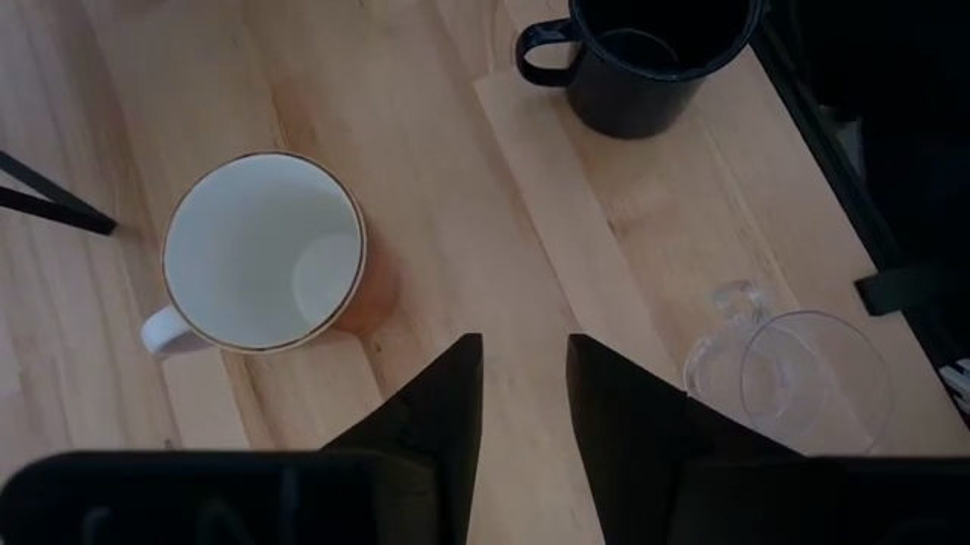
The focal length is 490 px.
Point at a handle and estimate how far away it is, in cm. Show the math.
Position in the image: (170, 338)
Opposite edges: (150, 317), (184, 352)
Size in pixels = √((184 - 150)² + (352 - 317)²) = 49 px
Physical size ≈ 2.3 cm
Distance = focal length × physical size / size in pixels = 490 × 2.3 / 49 = 23.0 cm
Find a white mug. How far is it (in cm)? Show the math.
Position in the image: (264, 250)
Opposite edges: (253, 155), (253, 351)
Size in pixels = 351 - 155 = 196 px
Physical size ≈ 9.0 cm
Distance = focal length × physical size / size in pixels = 490 × 9.0 / 196 = 22.5 cm
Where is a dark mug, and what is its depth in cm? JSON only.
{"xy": [652, 44], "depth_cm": 35.1}
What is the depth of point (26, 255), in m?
0.347
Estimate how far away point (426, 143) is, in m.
0.349
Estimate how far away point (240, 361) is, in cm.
32.8
